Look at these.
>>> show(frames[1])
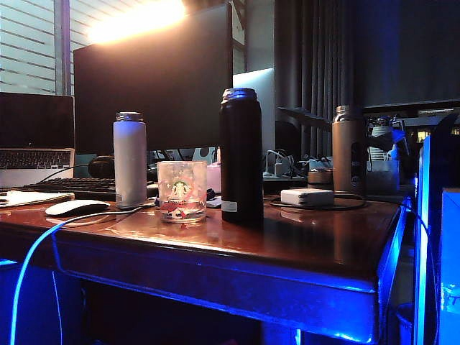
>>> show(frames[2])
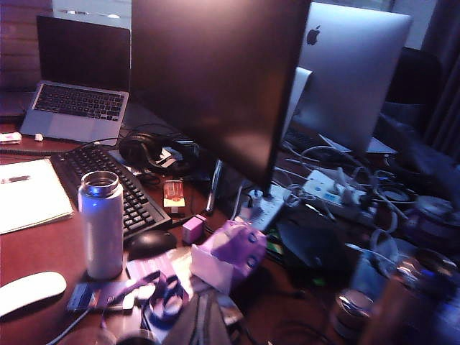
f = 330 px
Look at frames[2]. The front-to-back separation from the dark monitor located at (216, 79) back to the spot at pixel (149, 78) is 10.6 inches.
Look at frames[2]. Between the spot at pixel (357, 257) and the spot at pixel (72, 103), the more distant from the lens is the spot at pixel (72, 103).
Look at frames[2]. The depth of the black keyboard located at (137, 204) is 29.8 inches.
